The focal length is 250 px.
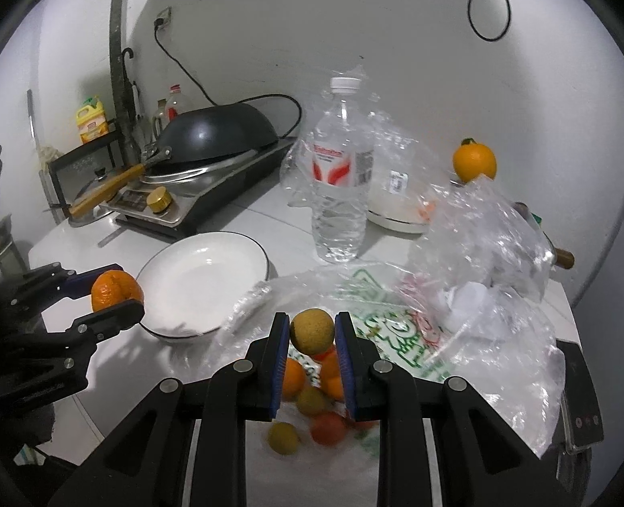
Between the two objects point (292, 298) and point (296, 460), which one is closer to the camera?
point (296, 460)

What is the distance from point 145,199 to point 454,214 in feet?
1.48

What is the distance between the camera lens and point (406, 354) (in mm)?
215

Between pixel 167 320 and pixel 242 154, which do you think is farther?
pixel 242 154

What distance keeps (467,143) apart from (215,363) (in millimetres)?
563

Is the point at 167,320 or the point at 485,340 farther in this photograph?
the point at 167,320

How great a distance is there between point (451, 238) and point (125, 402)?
0.37 metres

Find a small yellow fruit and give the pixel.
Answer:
(312, 330)

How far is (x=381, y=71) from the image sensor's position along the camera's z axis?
1.408 feet

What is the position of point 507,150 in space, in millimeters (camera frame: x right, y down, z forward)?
(448, -237, 397)

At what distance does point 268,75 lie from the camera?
1.744 ft

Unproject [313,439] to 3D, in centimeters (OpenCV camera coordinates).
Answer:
(0.1, 14.7, 15.4)

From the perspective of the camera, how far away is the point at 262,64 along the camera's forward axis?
1.692 feet

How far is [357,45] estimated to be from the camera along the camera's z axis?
0.41 meters

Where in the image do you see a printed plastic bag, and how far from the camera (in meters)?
(395,333), 0.236 meters

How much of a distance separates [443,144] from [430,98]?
11.3 cm

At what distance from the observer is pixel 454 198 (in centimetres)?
21.3

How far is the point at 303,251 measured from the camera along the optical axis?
34.7cm

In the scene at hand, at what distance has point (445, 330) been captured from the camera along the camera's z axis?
0.677 feet
